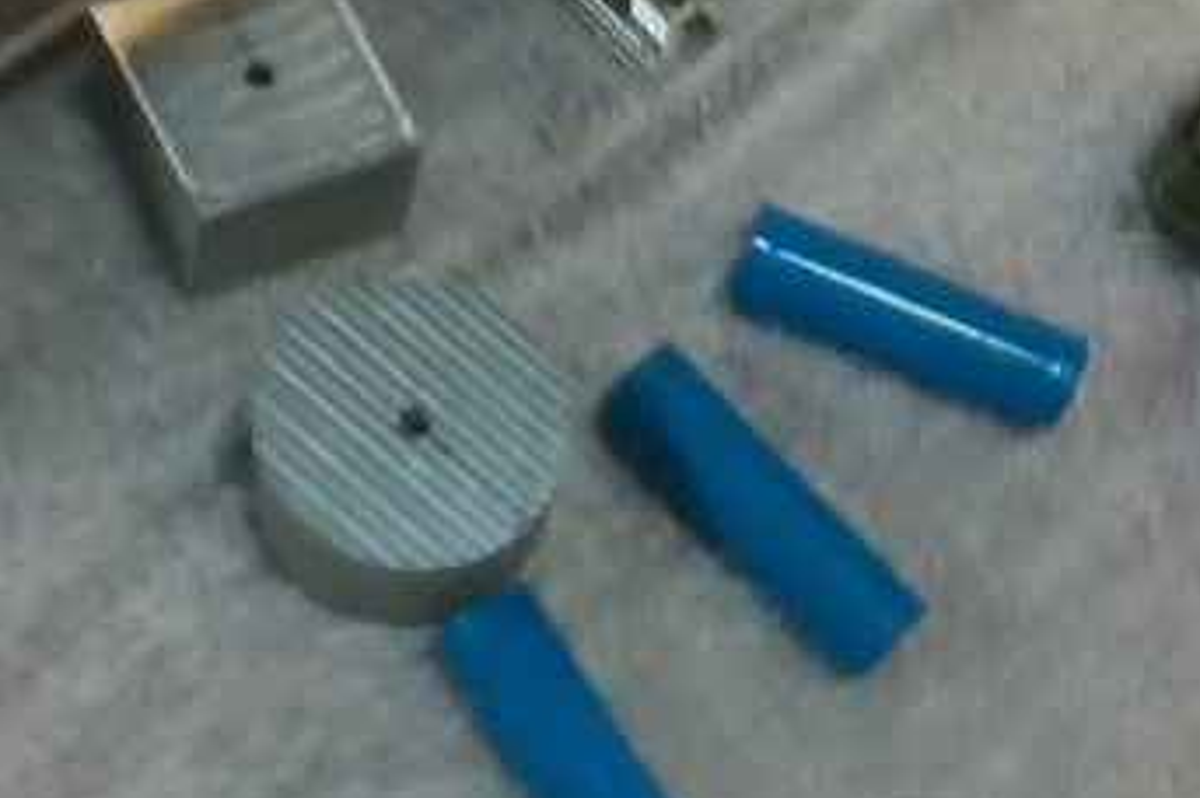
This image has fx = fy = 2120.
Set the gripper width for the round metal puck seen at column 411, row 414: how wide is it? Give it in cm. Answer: My estimate is 4.8 centimeters.
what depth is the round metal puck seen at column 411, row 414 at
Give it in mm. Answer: Depth: 334 millimeters.
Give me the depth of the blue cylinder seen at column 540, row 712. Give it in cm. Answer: Maybe 33.8 centimeters.
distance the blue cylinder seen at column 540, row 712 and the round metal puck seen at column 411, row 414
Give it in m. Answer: They're about 0.051 meters apart.
